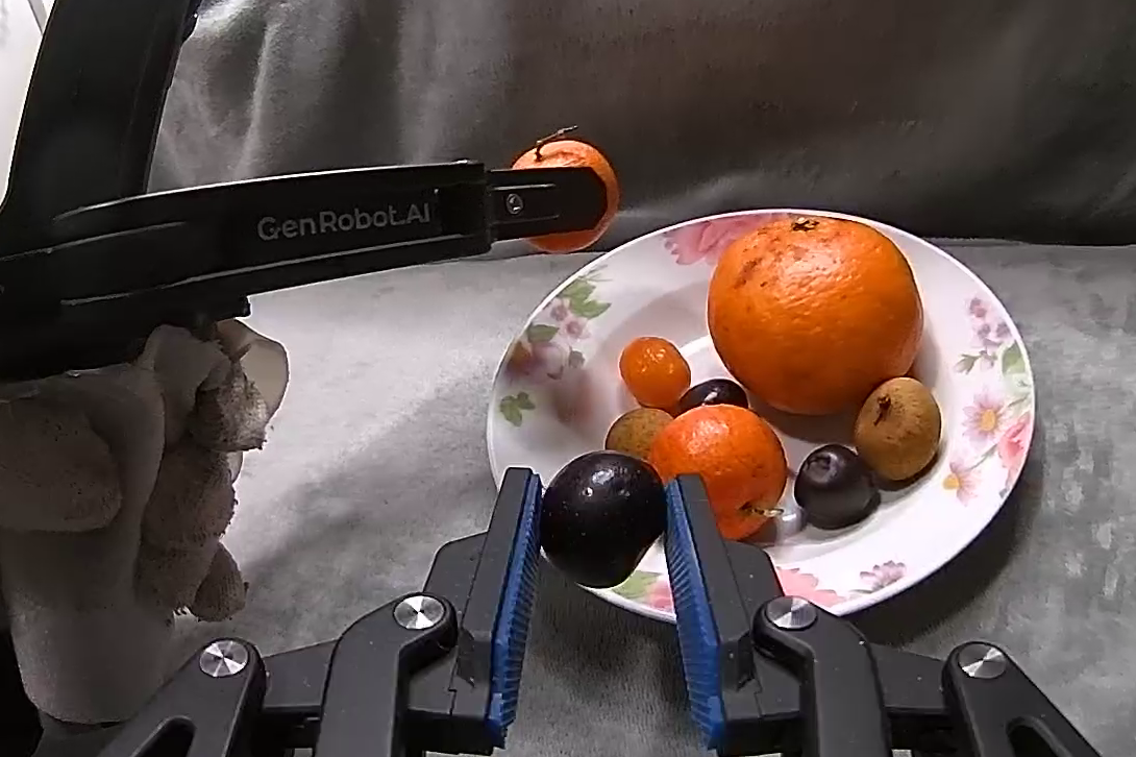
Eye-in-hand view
Input: Moving the orange near (813, 302) and the dark plum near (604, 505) only sideways so that one eclipses the other as seen from the camera, which gets eclipsed, the dark plum or the orange near (813, 302)?
Output: the orange
Input: Of the statements the dark plum is nearer or the orange near (813, 302) is nearer, regarding closeness to the lens, which one is an error?
Output: the orange is nearer
Input: Turn the image upside down: which of the dark plum or the orange near (813, 302) would now appear higher?
Output: the dark plum
Input: If the orange near (813, 302) were spun around to face directly away from the dark plum, which side of the picture would it be facing, right or left?
Output: right
Input: Shove the dark plum toward the orange near (813, 302): does it go right or left in this picture?
Output: right
Input: In a smallest-to-largest lineup, would putting the dark plum before the orange near (813, 302) be a mistake?
Output: no
